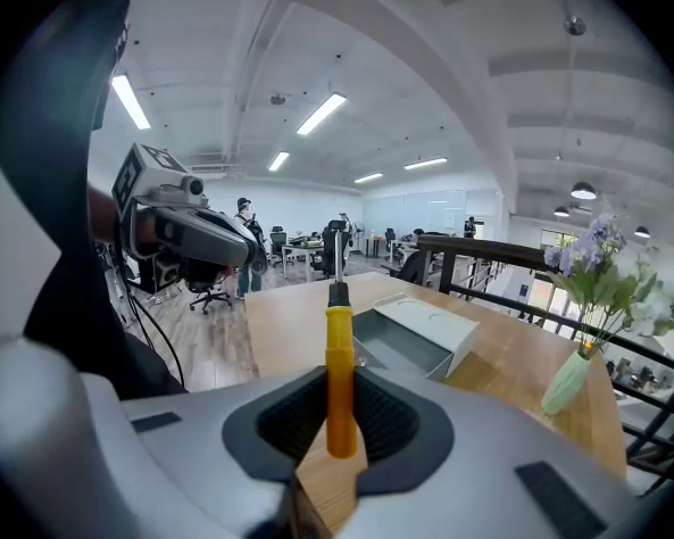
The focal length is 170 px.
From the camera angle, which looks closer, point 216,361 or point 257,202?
point 216,361

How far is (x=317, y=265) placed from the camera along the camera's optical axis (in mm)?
2951

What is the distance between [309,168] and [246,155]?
7.386ft

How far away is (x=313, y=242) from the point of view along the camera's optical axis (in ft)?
10.195

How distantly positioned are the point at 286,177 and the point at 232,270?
6179mm

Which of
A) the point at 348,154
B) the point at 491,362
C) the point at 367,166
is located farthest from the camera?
the point at 367,166

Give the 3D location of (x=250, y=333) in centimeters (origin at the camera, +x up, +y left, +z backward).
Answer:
(-18.1, 24.8, -44.2)

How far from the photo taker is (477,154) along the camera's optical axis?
3.322 metres

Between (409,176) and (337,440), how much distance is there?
253.30 inches

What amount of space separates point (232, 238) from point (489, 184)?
18.671ft

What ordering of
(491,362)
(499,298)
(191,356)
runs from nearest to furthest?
(491,362) → (499,298) → (191,356)

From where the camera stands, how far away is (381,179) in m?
5.934

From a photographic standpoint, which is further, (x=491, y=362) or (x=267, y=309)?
(x=267, y=309)

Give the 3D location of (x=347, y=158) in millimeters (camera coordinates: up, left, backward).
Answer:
(3541, -314, -4999)

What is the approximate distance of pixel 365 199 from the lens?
6.416 m

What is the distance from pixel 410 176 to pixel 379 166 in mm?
1189

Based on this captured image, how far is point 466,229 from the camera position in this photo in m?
3.994

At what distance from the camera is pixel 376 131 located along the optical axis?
353.2 cm

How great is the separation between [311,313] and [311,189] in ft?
19.916

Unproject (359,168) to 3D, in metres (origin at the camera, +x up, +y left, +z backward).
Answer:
(3.761, -0.832, -5.929)

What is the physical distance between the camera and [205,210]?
167mm

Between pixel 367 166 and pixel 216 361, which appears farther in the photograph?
pixel 367 166

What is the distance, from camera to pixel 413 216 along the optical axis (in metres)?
5.116
